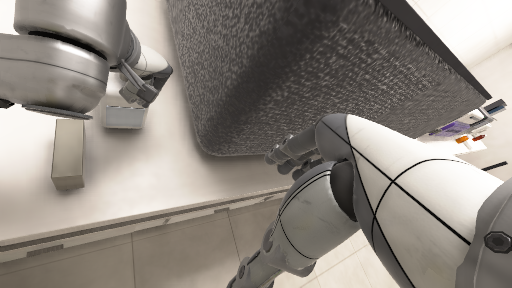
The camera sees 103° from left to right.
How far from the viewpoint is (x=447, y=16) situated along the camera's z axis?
9.336 ft

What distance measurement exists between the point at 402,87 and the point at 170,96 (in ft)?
2.090

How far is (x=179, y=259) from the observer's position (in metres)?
1.190

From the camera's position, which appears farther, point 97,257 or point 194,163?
point 97,257

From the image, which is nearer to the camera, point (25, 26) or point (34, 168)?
point (25, 26)

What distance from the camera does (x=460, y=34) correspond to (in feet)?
10.955

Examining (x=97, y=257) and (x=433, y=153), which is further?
(x=97, y=257)

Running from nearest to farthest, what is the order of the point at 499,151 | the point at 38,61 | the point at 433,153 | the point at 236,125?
the point at 433,153 → the point at 38,61 → the point at 236,125 → the point at 499,151

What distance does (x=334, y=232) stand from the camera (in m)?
0.082

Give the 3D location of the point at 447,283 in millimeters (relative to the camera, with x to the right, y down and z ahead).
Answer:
(42, 30, 45)

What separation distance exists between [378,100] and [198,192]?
0.527 metres

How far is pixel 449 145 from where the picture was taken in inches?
89.26

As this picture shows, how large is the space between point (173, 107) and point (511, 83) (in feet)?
21.814

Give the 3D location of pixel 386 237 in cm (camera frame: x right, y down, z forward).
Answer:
(3.6, 2.6, 5.7)

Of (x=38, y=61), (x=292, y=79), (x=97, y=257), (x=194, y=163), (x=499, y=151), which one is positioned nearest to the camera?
(x=38, y=61)

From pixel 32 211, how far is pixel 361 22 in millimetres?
602

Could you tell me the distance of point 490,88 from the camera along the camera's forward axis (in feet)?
14.546

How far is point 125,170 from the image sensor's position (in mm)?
452

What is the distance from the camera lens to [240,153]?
57.5 centimetres

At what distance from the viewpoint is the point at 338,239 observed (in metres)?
0.084

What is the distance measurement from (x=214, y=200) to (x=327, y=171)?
0.485m

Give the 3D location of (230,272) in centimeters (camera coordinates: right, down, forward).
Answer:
(-16.1, 81.1, 129.6)

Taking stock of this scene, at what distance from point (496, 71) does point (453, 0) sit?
10.332 feet
